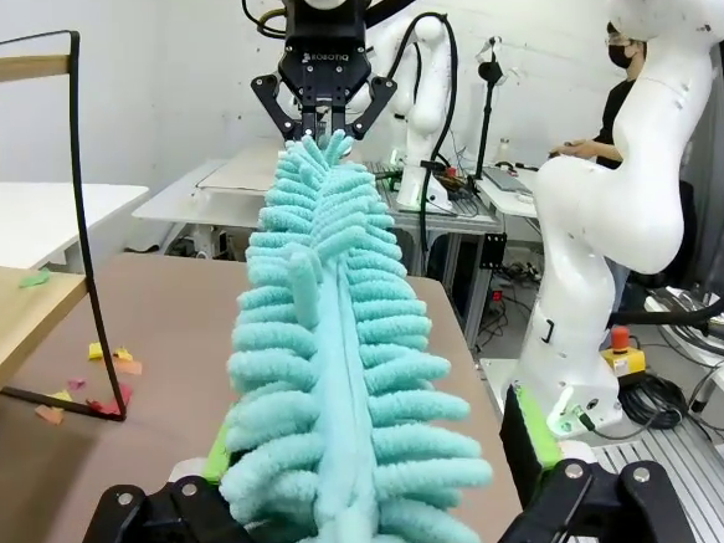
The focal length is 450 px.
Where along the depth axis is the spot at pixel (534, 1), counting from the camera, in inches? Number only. 103
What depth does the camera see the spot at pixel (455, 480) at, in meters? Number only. 0.09
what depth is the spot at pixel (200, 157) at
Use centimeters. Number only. 298
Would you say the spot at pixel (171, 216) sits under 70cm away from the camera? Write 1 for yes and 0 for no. 0
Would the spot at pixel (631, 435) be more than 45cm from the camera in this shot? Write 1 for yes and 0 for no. 1
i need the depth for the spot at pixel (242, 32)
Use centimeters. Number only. 266
